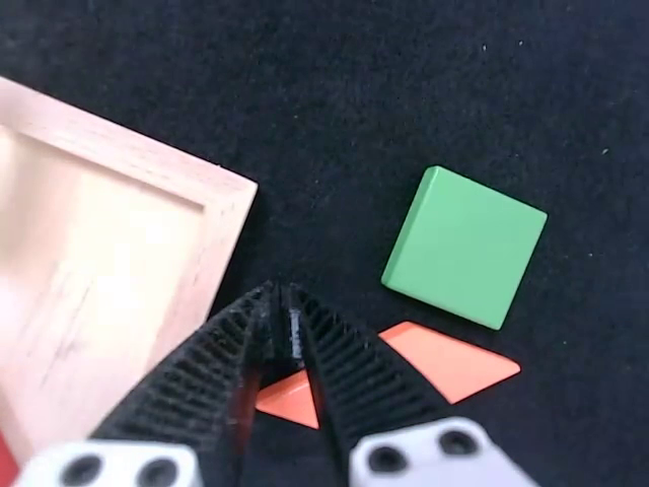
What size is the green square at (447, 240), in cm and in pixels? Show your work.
Real size ≈ 3.6 cm
Opposite edges: (403, 222), (522, 272)
Apparent size = √((522 − 403)² + (272 − 222)²) = 129 px
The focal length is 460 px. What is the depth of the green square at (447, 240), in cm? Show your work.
Depth = focal length × real size / apparent size = 460 × 3.6 / 129 = 12.8 cm
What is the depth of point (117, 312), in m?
0.124
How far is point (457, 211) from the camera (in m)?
0.126
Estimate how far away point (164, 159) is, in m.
0.121
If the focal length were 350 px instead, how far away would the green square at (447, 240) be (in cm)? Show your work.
Depth = focal length × real size / apparent size = 350 × 3.6 / 129 = 9.8 cm
